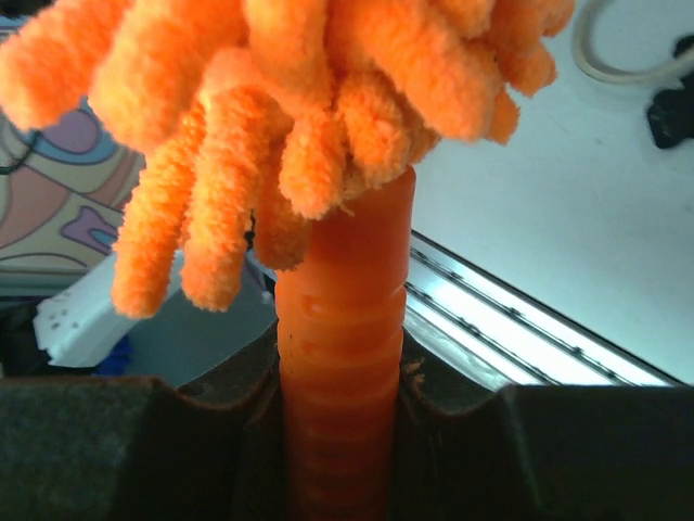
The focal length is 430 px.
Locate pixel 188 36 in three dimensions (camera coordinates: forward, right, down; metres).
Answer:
(0.049, -0.018, -0.026)

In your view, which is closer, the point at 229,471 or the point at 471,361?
the point at 229,471

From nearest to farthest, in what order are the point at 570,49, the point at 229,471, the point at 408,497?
the point at 229,471 < the point at 408,497 < the point at 570,49

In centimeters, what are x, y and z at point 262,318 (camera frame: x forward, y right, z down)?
(51.1, -9.9, 6.3)

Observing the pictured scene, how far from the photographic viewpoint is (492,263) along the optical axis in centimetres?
35.6

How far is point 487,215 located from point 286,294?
1.034ft

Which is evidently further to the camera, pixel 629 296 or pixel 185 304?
pixel 185 304

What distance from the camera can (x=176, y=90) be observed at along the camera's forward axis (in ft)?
0.16

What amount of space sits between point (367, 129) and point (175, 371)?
0.62 meters

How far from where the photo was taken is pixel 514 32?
0.202ft

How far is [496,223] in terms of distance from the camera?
0.36 meters

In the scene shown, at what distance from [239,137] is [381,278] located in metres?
0.03

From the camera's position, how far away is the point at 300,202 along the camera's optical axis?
0.05 meters

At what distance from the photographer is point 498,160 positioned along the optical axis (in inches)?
14.09

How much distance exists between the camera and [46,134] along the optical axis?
0.53 metres

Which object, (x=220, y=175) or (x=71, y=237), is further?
(x=71, y=237)

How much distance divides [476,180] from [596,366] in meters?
0.17

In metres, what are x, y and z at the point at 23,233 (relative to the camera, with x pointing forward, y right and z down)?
(0.559, -0.424, -0.041)

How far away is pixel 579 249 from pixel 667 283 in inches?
2.29

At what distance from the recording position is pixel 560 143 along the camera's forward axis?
330mm

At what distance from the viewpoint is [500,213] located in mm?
355

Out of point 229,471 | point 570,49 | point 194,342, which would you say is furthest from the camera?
point 194,342

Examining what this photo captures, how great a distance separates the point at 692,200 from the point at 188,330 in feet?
1.85
